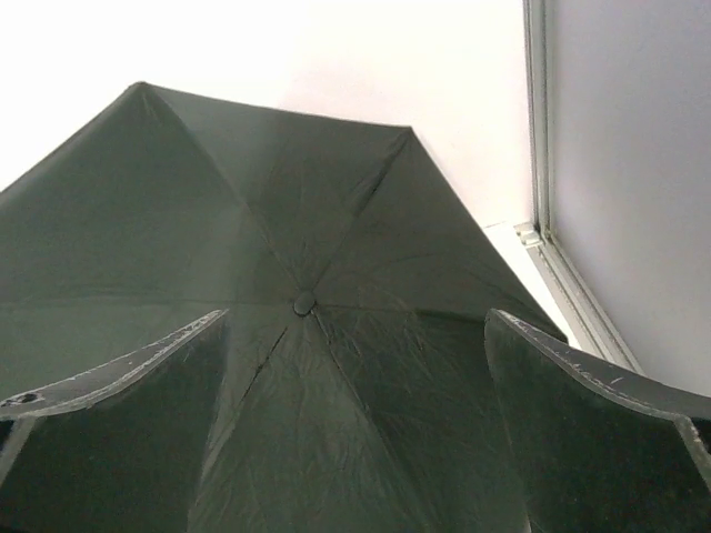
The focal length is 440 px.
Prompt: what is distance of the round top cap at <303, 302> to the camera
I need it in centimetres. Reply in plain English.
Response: Somewhere near 36.2 cm.

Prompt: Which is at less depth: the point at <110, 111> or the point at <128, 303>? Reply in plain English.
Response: That's the point at <128, 303>.

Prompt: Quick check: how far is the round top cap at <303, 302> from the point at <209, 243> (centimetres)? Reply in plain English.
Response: They're about 9.7 cm apart.

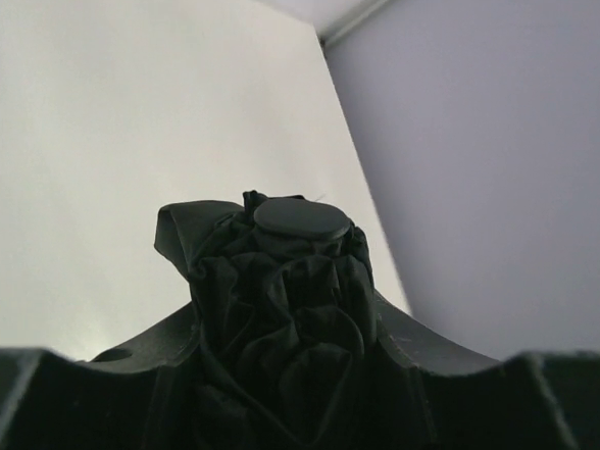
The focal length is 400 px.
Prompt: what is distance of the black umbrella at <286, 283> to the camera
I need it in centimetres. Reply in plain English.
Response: Somewhere near 9.3 cm.

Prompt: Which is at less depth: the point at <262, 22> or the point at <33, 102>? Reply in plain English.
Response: That's the point at <33, 102>.

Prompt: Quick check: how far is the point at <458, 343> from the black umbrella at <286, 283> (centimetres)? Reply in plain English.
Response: They're about 83.3 cm apart.

